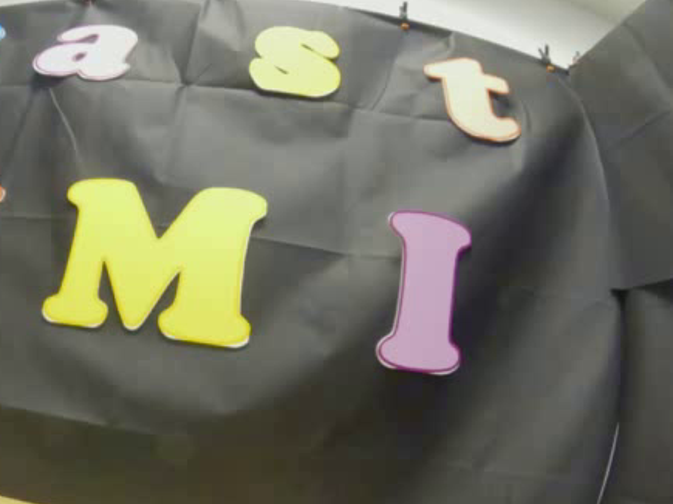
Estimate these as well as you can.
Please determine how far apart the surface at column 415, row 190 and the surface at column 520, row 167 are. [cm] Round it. 19 cm.
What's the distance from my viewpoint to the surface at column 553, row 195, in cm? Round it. 69 cm.
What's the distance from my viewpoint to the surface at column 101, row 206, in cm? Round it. 54 cm.
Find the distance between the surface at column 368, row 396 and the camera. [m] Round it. 0.55 m.
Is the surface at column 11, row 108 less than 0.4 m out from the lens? No.
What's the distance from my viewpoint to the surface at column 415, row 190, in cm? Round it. 64 cm.
